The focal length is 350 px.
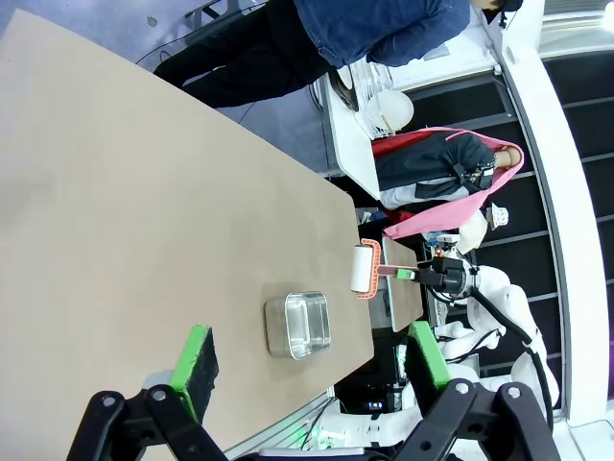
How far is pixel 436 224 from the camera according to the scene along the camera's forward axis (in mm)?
2022

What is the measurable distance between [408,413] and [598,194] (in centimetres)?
441.3

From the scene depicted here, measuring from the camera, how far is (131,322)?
0.383 meters

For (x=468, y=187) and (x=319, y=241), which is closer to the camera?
(x=319, y=241)

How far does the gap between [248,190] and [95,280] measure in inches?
14.83

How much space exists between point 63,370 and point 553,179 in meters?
4.946

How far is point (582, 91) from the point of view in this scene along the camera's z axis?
3527 millimetres

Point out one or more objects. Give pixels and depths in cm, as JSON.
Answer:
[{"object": "lint roller", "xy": [365, 271], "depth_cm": 75.1}, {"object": "table", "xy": [126, 191], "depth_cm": 41.1}, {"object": "pan", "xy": [297, 326], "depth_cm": 67.4}]

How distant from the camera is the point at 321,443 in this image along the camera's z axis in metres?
0.965

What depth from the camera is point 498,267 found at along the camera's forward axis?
13.904 feet

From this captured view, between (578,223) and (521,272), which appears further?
(521,272)

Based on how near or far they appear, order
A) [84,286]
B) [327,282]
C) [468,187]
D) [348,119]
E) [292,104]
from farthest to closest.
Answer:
[292,104], [468,187], [348,119], [327,282], [84,286]

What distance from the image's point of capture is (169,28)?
165.8 cm

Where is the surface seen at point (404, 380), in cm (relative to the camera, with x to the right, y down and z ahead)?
(61.2, 90.5, 199.5)

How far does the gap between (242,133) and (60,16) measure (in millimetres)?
1222

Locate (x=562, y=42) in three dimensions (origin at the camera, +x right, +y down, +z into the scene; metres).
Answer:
(3.795, -2.856, 3.566)

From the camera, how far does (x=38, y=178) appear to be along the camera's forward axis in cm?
29.8

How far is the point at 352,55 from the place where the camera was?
1047 millimetres
